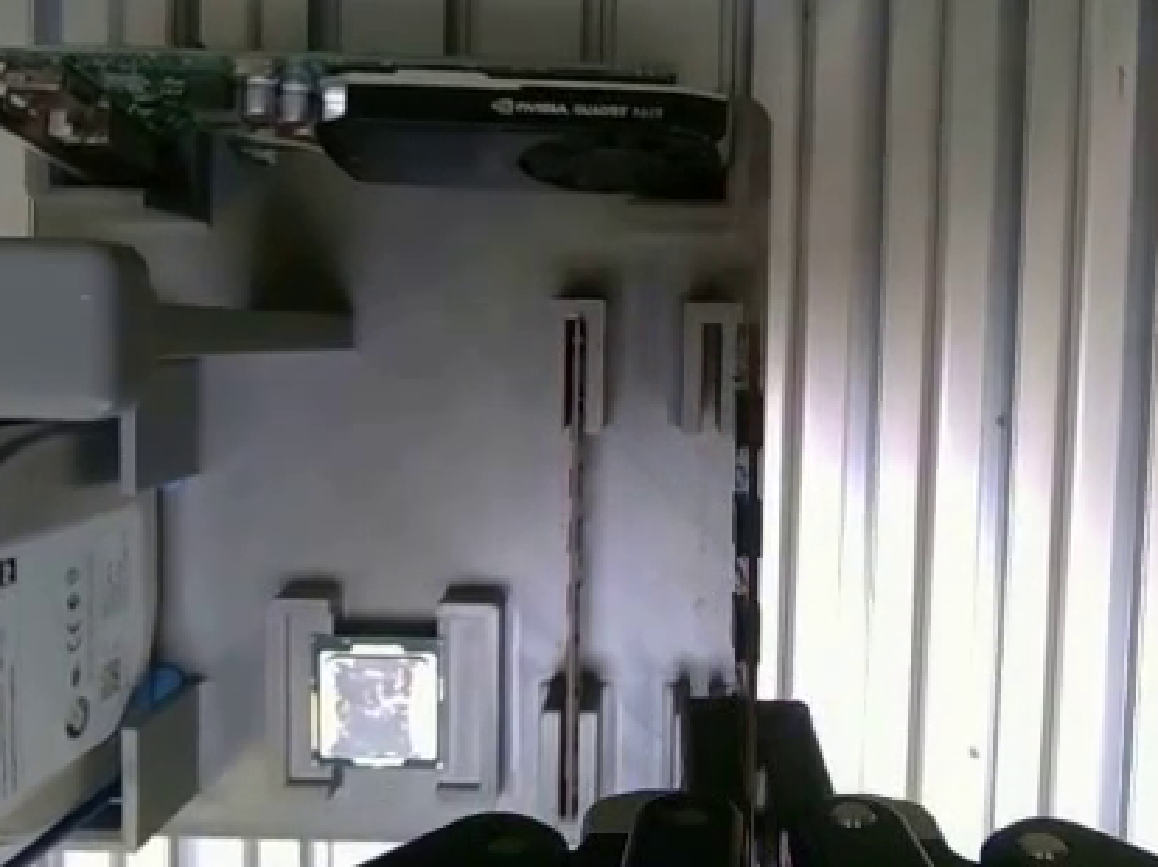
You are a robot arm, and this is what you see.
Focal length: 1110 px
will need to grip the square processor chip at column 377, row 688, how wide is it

That'd be about 1.3 inches.

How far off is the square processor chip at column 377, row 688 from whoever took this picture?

Approximately 12.0 inches.

